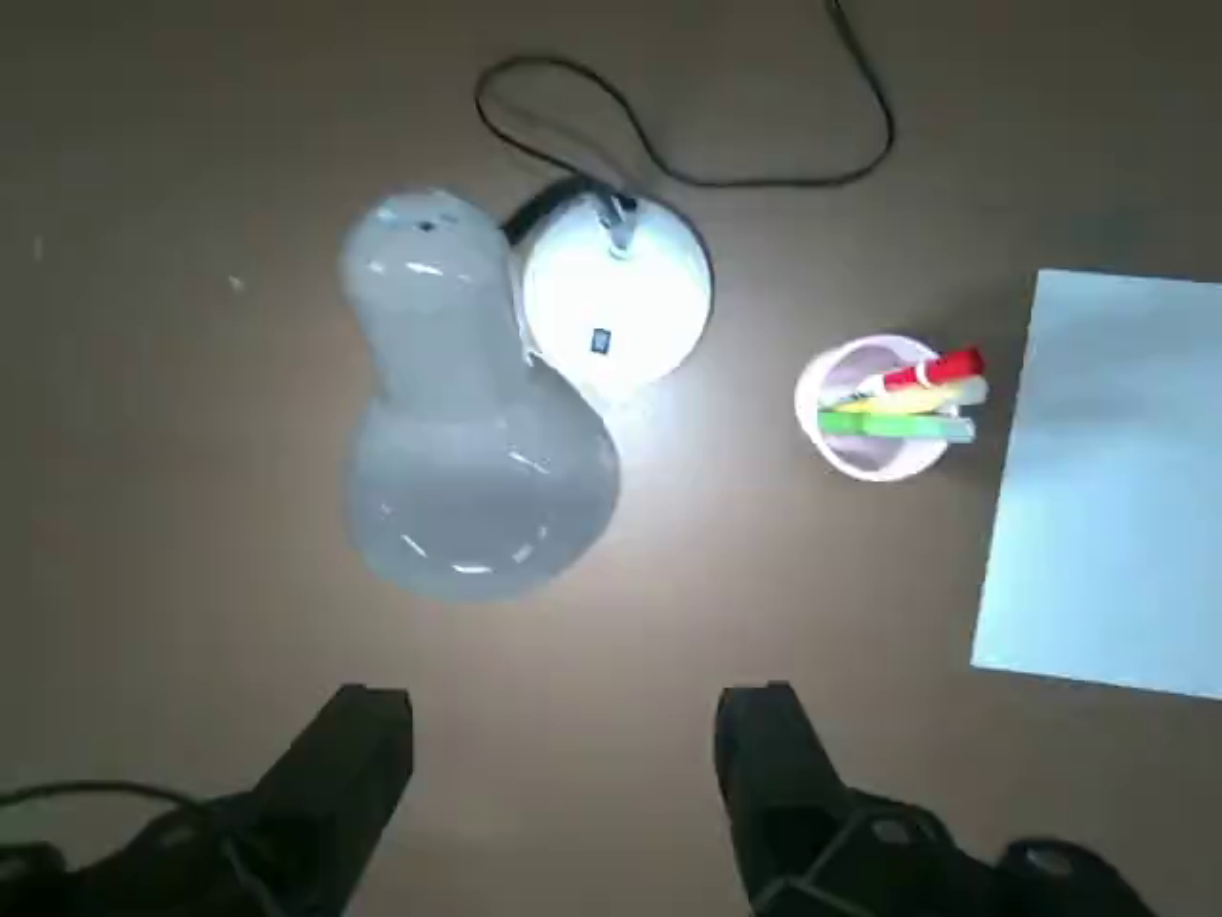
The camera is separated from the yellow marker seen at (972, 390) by 41.8 centimetres.
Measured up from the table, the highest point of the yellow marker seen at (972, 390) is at 12.0 centimetres.
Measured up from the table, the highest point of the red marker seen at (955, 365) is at 12.7 centimetres.
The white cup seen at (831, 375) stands 10.0 centimetres high.
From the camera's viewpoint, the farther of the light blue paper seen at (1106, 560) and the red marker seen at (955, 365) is the light blue paper.
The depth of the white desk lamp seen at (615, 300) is 52.8 centimetres.
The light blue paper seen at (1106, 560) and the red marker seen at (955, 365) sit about 24.3 centimetres from each other.
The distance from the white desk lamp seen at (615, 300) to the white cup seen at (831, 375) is 15.9 centimetres.
